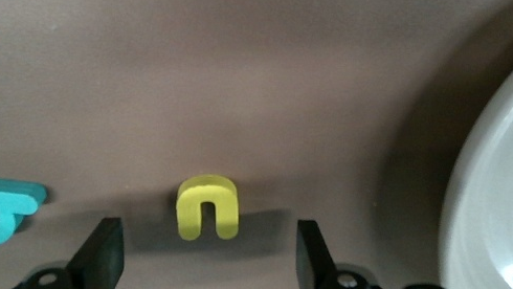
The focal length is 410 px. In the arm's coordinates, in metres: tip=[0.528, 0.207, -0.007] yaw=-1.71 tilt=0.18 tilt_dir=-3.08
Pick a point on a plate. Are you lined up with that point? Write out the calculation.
Plate: pixel (505, 243)
Spot straight below the gripper: (212, 238)
Gap right in the picture: about 0.119 m
Gap up in the picture: about -0.003 m
Picture right, in the arm's axes = (cos(yaw), sin(yaw)) = (cos(-1.71), sin(-1.71)) = (-0.139, -0.990)
Picture up, in the arm's axes = (-sin(yaw), cos(yaw)) = (0.990, -0.139)
Move = gap right * picture right + gap up * picture up = 0.119 * (-0.139, -0.990) + (-0.003) * (0.990, -0.139) = (-0.020, -0.117) m
New position = tip + move = (0.528, 0.207) + (-0.020, -0.117) = (0.508, 0.090) m
Distance to move = sqrt((-0.020)^2 + (-0.117)^2) = 0.119 m
Lined up (within 0.02 m)? 0.119 >= 0.02, so no
